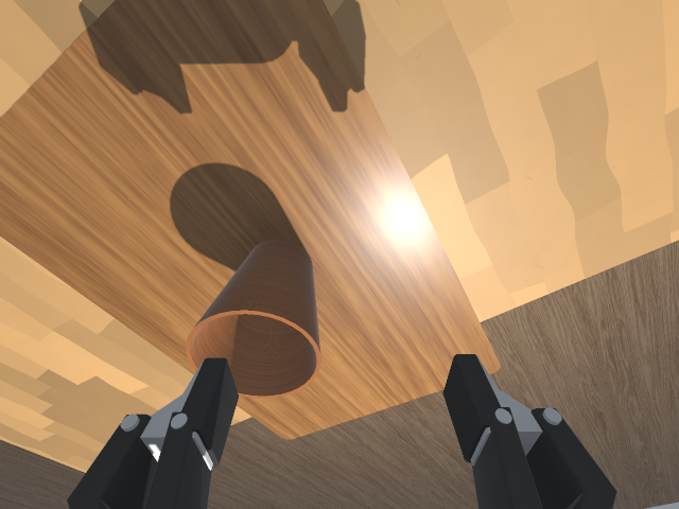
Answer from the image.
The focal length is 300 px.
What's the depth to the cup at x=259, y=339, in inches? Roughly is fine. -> About 10 in.
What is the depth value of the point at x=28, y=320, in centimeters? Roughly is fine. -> About 33 cm.
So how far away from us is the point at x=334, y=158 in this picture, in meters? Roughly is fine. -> About 0.23 m.
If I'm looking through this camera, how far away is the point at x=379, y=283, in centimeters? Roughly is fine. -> About 30 cm.
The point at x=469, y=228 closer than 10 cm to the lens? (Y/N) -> N.
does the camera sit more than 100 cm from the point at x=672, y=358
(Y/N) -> Y.
